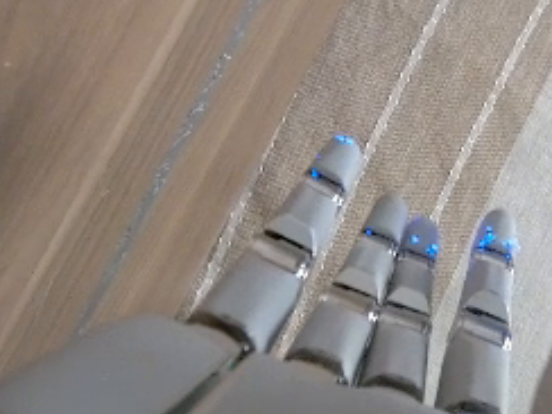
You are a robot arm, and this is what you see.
Pick the farther one: pixel (186,270) or pixel (105,234).
=> pixel (186,270)
For pixel (57,57) and pixel (107,222), whose distance to the camera is larger?
=> pixel (107,222)
Please report how much more distance separates the camera from pixel (449,290) than from pixel (213,193). Give it in mm. No need to be exact. Digits only.
=> 97
How far apart are pixel (57,57) and pixel (105,234) in real space, point to point, in mm? No need to be exact. Digits only.
=> 137
Give me the depth of pixel (503,55). Give it in mm. No need to be exact. Digits only.
=> 611
